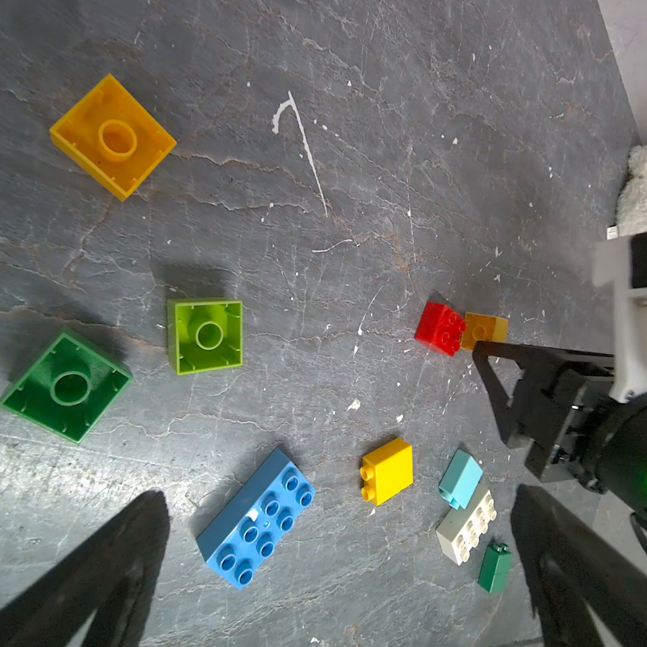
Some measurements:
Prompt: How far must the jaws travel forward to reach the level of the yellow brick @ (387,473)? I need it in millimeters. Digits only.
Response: 127

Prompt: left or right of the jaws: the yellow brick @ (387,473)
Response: right

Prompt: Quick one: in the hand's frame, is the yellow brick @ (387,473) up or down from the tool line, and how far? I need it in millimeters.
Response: down: 135

